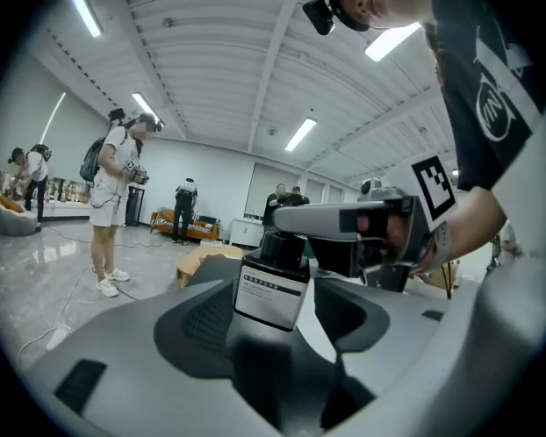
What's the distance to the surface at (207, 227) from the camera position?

297.9 cm

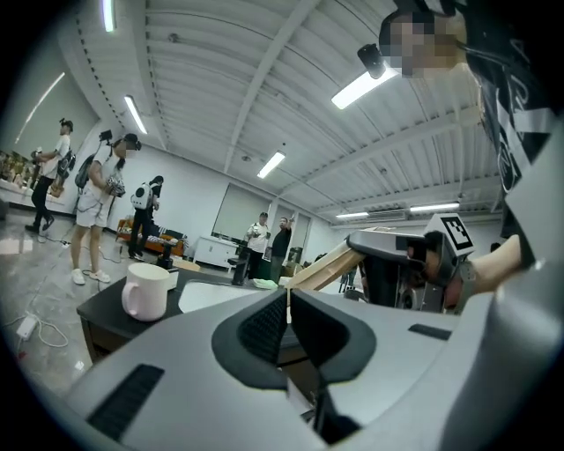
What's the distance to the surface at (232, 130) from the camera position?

214.3 cm

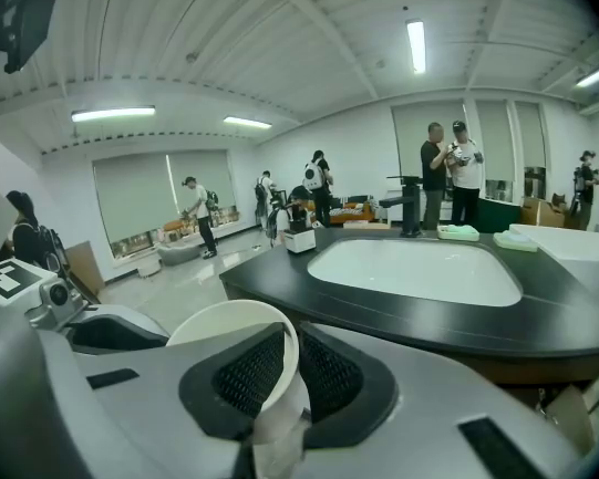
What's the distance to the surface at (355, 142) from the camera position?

337.3 cm

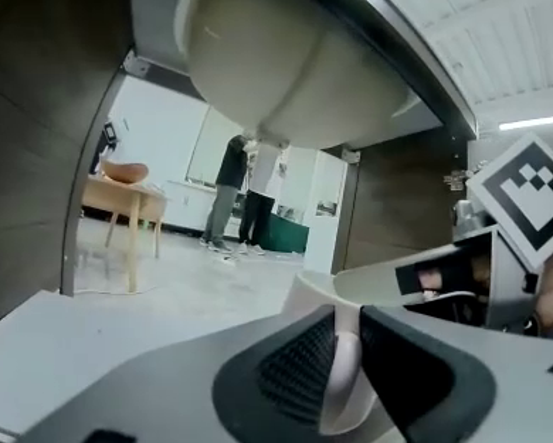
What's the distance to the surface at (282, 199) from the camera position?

441.3 cm

